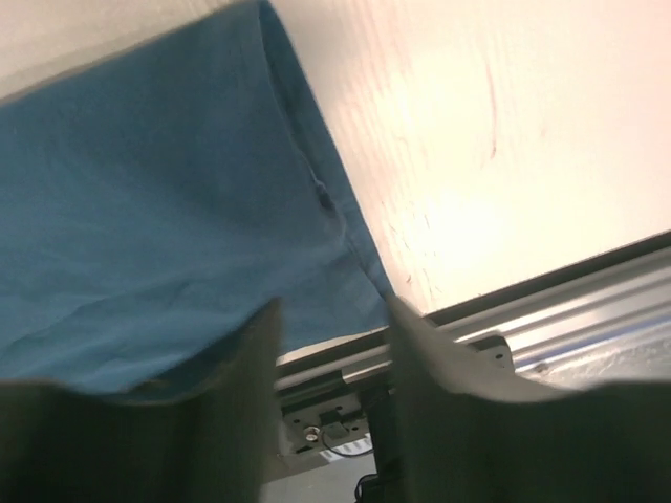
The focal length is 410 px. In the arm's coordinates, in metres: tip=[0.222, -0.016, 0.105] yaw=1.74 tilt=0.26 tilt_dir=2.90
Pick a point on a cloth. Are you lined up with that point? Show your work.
Cloth: pixel (175, 191)
Going straight down, the gripper lands at: (317, 190)
Gap right in the image ≈ -0.074 m
Gap up in the image ≈ 0.004 m
Image right, in the arm's axes = (cos(yaw), sin(yaw)) = (cos(1.74), sin(1.74)) = (-0.168, 0.986)
Image up, in the arm's axes = (-sin(yaw), cos(yaw)) = (-0.986, -0.168)
Move = gap right * image right + gap up * image up = -0.074 * (-0.168, 0.986) + 0.004 * (-0.986, -0.168) = (0.008, -0.074) m
Target = tip + move = (0.222, -0.016) + (0.008, -0.074) = (0.230, -0.090) m
Distance to move = sqrt(0.008^2 + (-0.074)^2) = 0.074 m
Lined up (within 0.02 m)? 0.074 >= 0.02, so no
